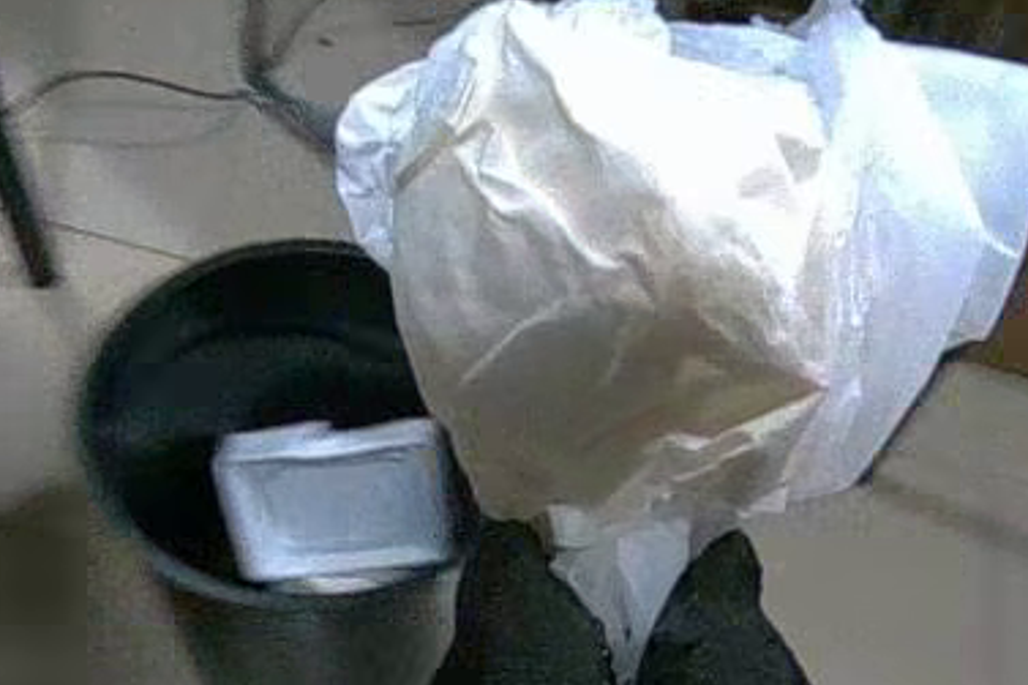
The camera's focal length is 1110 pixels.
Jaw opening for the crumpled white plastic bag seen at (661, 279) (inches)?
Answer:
I'd say 1.9 inches.
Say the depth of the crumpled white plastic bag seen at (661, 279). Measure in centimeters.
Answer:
It's about 7.5 centimeters away.
